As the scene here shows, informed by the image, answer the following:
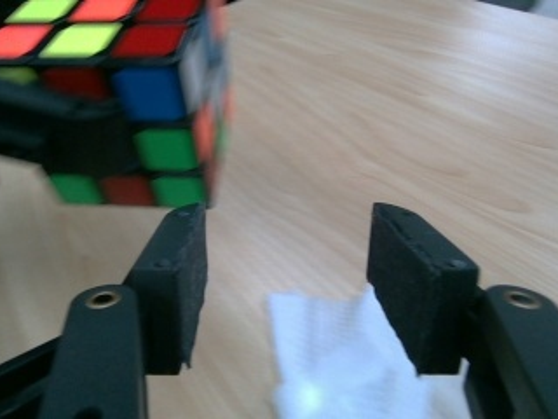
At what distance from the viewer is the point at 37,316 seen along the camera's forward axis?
0.207 metres

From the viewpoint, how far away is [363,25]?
413mm

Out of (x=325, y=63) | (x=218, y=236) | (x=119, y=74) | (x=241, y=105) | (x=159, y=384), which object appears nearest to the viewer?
(x=119, y=74)

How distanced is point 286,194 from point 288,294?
0.074 m

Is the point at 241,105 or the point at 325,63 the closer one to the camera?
the point at 241,105

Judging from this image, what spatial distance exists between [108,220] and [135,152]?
170mm

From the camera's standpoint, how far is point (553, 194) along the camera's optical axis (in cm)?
23.9

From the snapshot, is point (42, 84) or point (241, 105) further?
point (241, 105)

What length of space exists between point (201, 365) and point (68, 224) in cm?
14.3

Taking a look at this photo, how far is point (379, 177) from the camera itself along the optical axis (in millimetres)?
260

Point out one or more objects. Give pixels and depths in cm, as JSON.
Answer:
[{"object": "white wipe", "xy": [332, 358], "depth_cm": 18.1}, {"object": "cube", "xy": [122, 95], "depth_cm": 9.1}]

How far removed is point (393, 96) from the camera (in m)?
0.319

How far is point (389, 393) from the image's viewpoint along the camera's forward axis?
0.168 meters

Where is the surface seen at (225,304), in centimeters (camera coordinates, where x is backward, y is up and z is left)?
(-20.5, -5.2, 2.9)

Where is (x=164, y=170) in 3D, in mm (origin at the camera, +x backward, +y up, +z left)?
(-107, 11, 33)

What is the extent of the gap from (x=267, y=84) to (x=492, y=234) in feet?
0.735

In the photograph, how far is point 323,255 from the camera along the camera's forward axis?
222mm

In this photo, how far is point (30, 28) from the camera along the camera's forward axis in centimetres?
9.6
